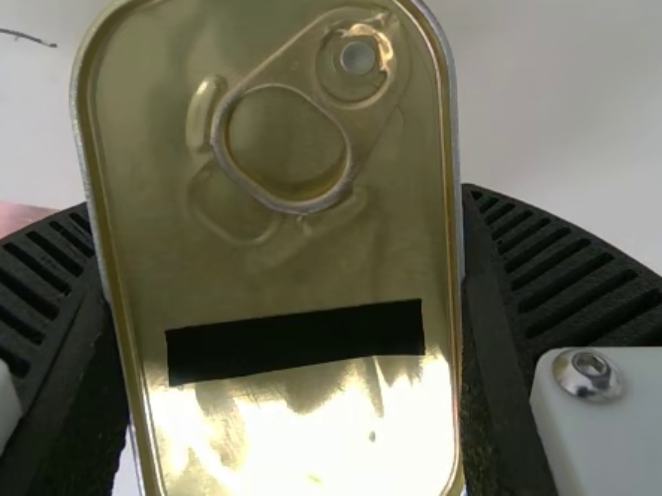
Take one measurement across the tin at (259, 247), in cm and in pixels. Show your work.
Physical size ≈ 5.3 cm
Endpoints: (99, 256), (460, 238)
Size in pixels = sqrt((460 - 99)^2 + (256 - 238)^2) = 361 px
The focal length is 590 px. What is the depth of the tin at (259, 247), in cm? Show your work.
Depth = focal length * physical size / size in pixels = 590 * 5.3 / 361 = 8.7 cm
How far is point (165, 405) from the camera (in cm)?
8.8
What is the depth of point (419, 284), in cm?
9.0
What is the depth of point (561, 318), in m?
0.080
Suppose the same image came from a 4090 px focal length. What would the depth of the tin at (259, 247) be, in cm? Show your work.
Depth = focal length * physical size / size in pixels = 4090 * 5.3 / 361 = 60.0 cm
